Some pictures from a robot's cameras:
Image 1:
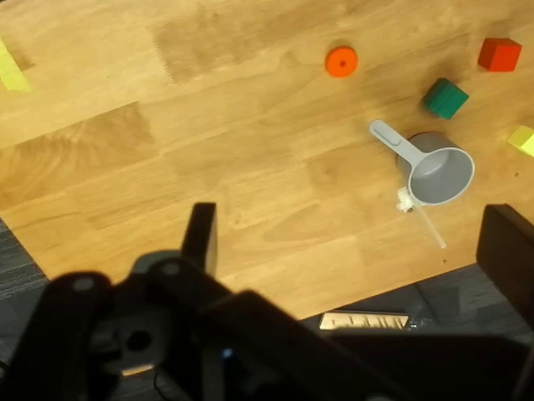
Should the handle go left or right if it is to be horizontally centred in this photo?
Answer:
left
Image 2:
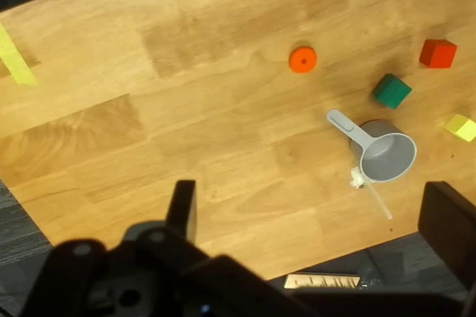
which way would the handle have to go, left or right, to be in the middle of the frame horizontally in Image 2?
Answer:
left
